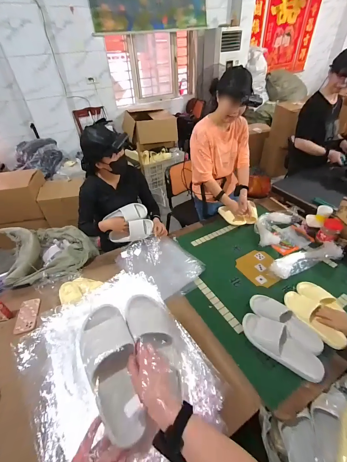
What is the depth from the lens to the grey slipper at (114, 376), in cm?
48.9
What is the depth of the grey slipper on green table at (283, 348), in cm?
82.2
